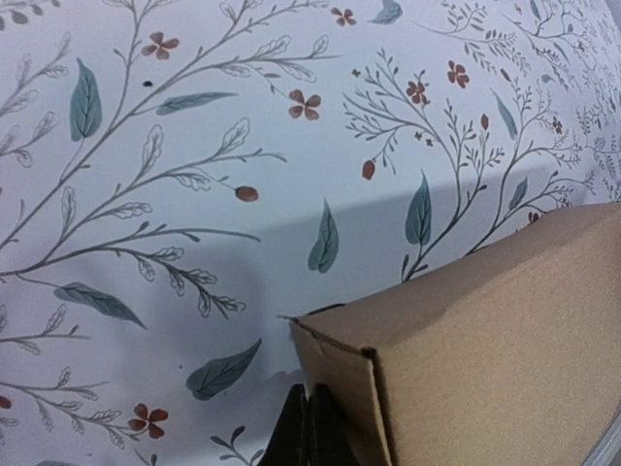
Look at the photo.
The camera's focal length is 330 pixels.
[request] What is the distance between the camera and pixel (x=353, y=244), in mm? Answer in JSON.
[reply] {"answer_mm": 125}
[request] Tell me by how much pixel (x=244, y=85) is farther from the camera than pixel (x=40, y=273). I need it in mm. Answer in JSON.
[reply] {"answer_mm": 27}
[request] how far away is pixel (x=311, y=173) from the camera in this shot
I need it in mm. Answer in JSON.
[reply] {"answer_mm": 122}
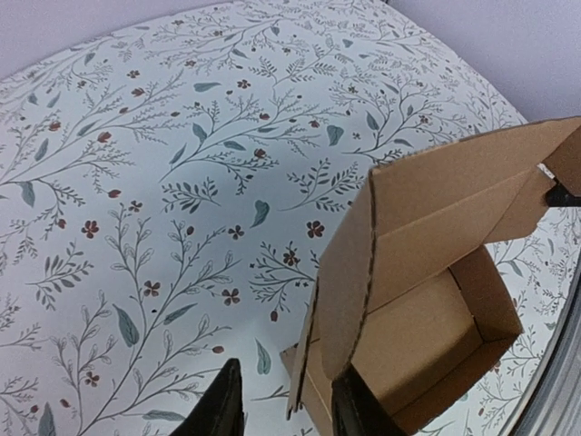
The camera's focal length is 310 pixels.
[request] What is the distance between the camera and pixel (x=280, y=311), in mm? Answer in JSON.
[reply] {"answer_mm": 230}
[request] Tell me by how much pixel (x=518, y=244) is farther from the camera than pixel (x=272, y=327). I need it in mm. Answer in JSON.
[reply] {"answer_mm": 89}
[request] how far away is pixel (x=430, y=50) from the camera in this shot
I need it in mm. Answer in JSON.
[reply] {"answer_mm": 511}
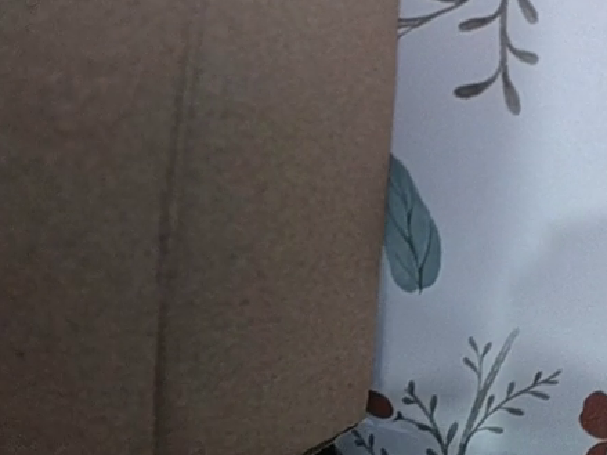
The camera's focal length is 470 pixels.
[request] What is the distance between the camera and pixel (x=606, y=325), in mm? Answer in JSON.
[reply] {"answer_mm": 64}
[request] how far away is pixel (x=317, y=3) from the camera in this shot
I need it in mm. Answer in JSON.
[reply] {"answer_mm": 68}
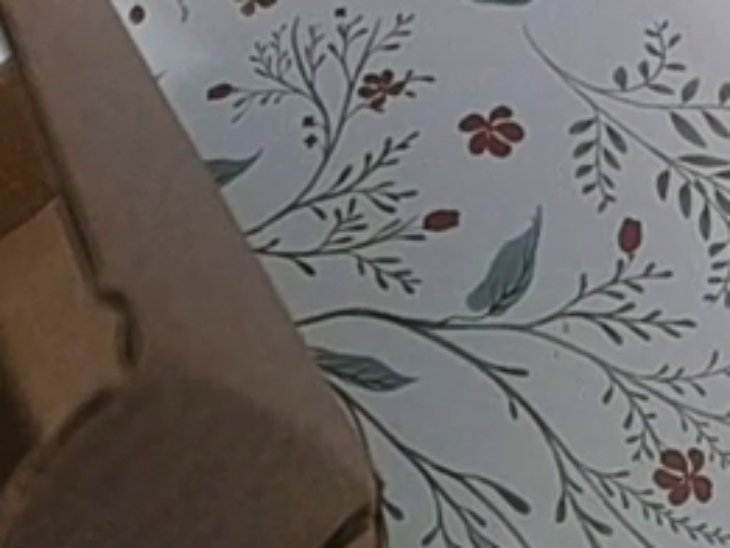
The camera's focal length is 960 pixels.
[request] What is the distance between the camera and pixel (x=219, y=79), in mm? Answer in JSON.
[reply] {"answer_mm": 286}
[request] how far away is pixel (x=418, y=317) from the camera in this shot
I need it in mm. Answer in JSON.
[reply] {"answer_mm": 242}
